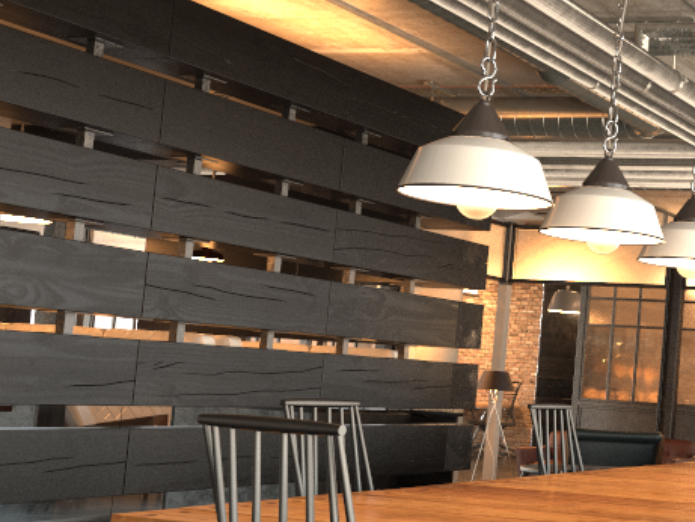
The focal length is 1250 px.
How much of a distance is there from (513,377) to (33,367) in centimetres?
1358

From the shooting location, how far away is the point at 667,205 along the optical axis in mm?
13600

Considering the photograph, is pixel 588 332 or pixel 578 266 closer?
pixel 578 266

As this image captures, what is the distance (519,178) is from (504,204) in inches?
11.7

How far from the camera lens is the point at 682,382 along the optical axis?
1346 cm

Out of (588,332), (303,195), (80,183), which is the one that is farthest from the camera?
(588,332)

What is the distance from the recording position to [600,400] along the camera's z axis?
14003mm

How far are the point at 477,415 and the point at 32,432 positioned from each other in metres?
13.8

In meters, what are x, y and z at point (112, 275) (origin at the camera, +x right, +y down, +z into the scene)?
(-0.91, 0.07, 6.16)

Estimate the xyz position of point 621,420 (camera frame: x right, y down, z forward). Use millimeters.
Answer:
(2822, 1741, 13835)

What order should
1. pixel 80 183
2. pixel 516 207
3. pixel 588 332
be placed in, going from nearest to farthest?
pixel 516 207
pixel 80 183
pixel 588 332

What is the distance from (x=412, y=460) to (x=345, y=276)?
119cm

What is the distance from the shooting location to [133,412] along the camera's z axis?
6332mm

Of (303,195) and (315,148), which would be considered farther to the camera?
(303,195)

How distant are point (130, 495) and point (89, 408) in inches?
18.2

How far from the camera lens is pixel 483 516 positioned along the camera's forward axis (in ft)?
10.5

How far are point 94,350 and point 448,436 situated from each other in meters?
2.70

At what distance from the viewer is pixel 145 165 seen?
6279 mm

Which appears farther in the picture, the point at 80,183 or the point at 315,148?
the point at 315,148

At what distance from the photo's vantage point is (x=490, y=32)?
3.17 meters

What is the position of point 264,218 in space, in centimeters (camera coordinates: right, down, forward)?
(-37, -21, 687)

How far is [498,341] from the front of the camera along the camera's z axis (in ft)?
44.6

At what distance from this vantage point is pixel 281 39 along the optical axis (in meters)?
6.93
